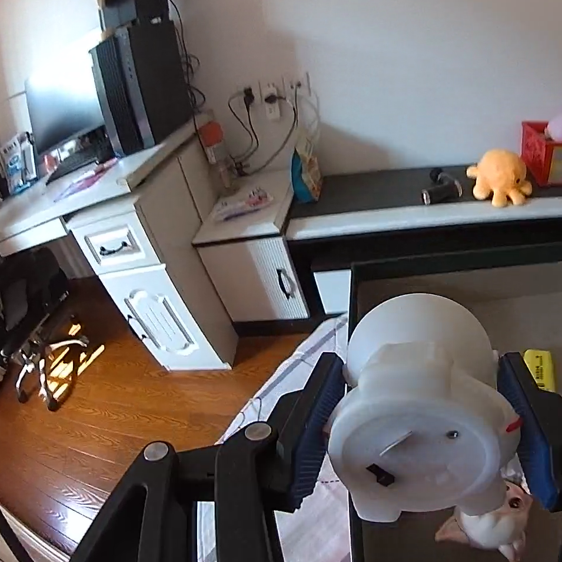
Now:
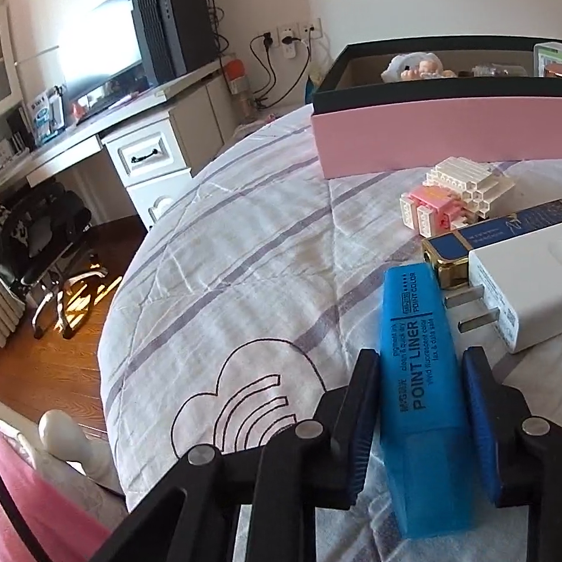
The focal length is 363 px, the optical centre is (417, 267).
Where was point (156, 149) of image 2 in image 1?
[125, 242]
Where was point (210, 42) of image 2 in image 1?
[183, 99]
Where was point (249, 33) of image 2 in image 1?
[228, 88]
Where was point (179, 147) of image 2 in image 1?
[149, 241]
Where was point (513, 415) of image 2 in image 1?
on the gripper
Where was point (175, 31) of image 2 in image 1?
[140, 94]
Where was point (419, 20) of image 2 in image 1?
[421, 77]
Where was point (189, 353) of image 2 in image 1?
out of view
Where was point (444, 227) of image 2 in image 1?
out of view
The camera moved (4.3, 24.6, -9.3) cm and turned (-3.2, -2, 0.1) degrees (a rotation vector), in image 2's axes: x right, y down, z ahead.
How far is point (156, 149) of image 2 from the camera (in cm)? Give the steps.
Match in image 1: (125, 242)
Lens distortion: too large to triangulate
Depth by eye: about 83.1 cm
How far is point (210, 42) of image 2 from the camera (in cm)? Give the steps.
Match in image 1: (183, 99)
Lens distortion: too large to triangulate
Depth by eye: about 98.8 cm
